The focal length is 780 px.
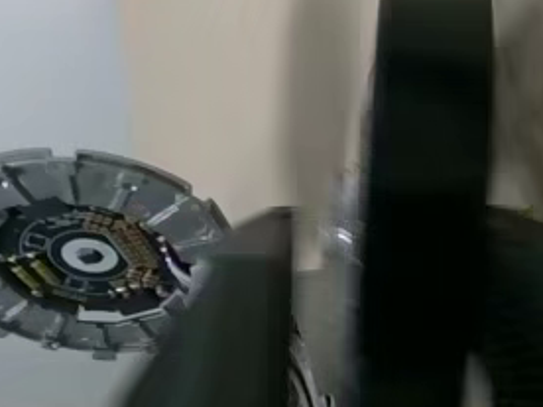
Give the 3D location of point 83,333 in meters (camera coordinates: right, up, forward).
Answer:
(-0.060, -0.041, 0.253)

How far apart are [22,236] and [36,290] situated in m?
0.025

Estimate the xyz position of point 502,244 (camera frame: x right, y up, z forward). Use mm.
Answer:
(25, -4, 84)

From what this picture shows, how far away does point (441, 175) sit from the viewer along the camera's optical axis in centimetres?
8.2

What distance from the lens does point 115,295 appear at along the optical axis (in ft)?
0.801

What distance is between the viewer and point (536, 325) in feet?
0.242

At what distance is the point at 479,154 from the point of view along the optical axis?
8.4 centimetres

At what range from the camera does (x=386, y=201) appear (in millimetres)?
83

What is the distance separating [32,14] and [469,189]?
2.670ft

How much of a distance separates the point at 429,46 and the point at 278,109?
22.1 cm

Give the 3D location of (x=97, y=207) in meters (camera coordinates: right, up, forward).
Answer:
(-0.047, -0.001, 0.212)

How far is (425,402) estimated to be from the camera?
8.9 centimetres

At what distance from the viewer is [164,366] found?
0.072 meters

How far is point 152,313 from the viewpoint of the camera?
0.248 meters

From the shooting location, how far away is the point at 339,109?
0.244m

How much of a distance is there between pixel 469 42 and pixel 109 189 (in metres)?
0.135
